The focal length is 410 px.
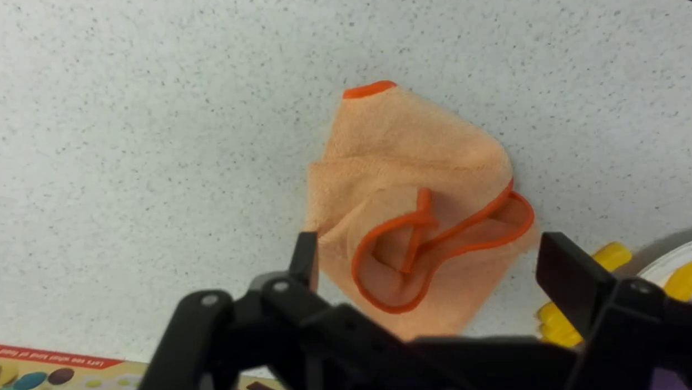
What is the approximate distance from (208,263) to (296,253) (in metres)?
0.179

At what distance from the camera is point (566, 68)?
23.6cm

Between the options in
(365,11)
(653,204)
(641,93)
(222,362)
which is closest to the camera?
(222,362)

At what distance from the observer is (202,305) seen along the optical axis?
0.345 feet

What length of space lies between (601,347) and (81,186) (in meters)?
0.295

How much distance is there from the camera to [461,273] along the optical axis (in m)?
0.277

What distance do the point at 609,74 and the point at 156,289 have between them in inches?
13.11

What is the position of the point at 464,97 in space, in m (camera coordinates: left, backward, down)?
(-0.071, -0.244, -0.058)

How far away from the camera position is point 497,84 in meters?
0.241

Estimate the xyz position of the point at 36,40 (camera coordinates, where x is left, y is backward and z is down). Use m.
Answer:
(0.174, -0.230, -0.087)

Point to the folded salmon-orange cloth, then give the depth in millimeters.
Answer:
(411, 172), 244 millimeters

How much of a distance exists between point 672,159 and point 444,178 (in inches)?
6.03

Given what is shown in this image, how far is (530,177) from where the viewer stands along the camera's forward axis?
0.877 ft

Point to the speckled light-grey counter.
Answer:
(155, 150)

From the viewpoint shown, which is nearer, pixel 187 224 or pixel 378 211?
pixel 378 211

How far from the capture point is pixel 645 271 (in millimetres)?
287

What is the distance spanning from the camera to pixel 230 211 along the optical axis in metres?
0.276

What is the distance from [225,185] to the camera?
0.268 metres

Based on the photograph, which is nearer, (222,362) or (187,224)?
(222,362)
